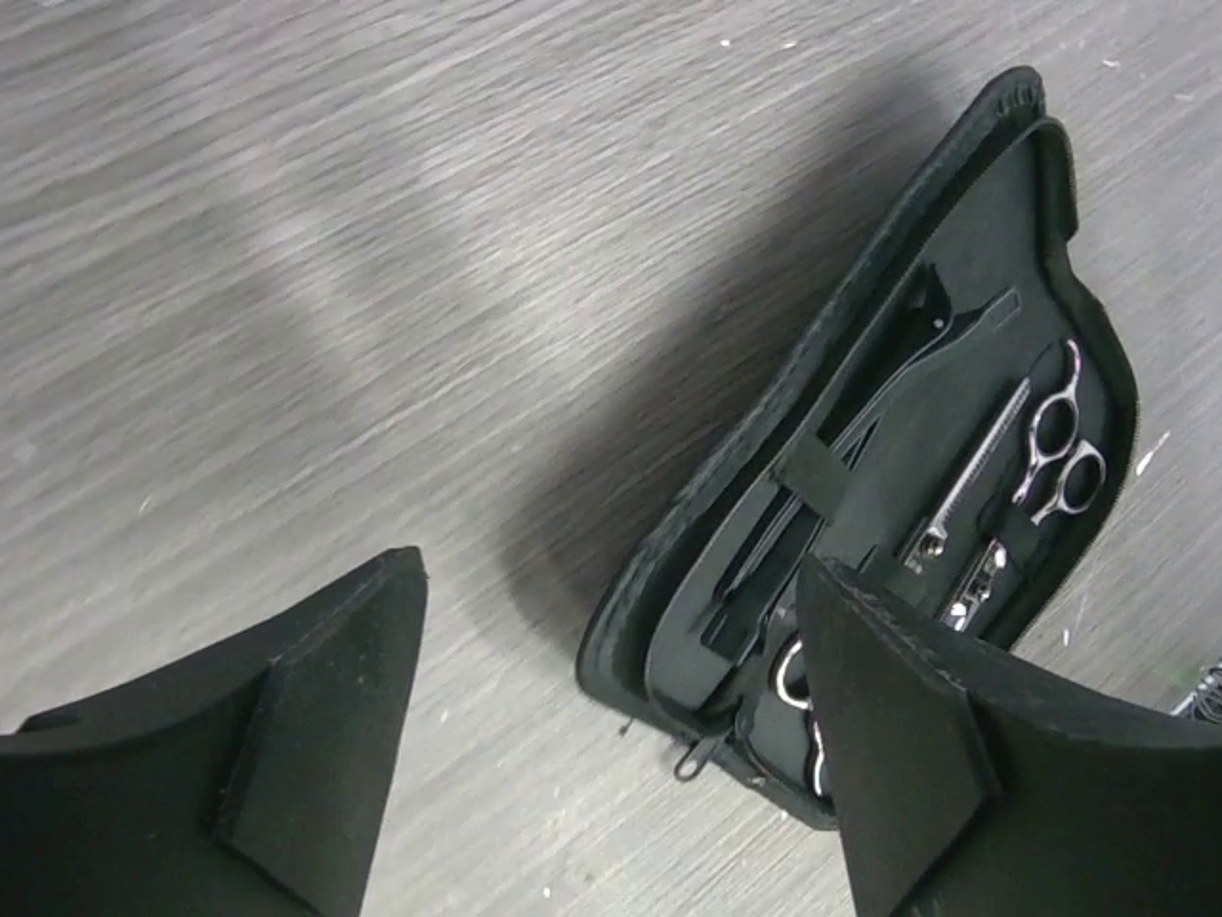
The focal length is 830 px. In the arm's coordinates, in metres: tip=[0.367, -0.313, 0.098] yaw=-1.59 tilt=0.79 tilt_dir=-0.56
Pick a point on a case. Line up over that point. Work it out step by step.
Case: pixel (928, 362)
Going straight down, the gripper lands at: (471, 474)
Error right in the picture ≈ 0.119 m
Error up in the picture ≈ 0.027 m
Picture right, in the arm's axes = (cos(yaw), sin(yaw)) = (cos(-1.59), sin(-1.59)) = (-0.019, -1.000)
Picture up, in the arm's axes = (-sin(yaw), cos(yaw)) = (1.000, -0.019)
Move = error right · picture right + error up · picture up = 0.119 · (-0.019, -1.000) + 0.027 · (1.000, -0.019) = (0.025, -0.120) m
New position = tip + move = (0.367, -0.313) + (0.025, -0.120) = (0.392, -0.433) m
Length of the move = √(0.025² + (-0.120)²) = 0.123 m
Already lined up (within 0.02 m)? 0.123 ≥ 0.02, so no
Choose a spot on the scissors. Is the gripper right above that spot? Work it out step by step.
Scissors: pixel (787, 696)
Going straight down, the gripper lands at: (471, 474)
Error right in the picture ≈ 0.104 m
Error up in the picture ≈ -0.086 m
Picture right, in the arm's axes = (cos(yaw), sin(yaw)) = (cos(-1.59), sin(-1.59)) = (-0.019, -1.000)
Picture up, in the arm's axes = (-sin(yaw), cos(yaw)) = (1.000, -0.019)
Move = error right · picture right + error up · picture up = 0.104 · (-0.019, -1.000) + (-0.086) · (1.000, -0.019) = (-0.088, -0.102) m
New position = tip + move = (0.367, -0.313) + (-0.088, -0.102) = (0.279, -0.415) m
Length of the move = √((-0.088)² + (-0.102)²) = 0.135 m
Lined up (within 0.02 m)? 0.135 ≥ 0.02, so no
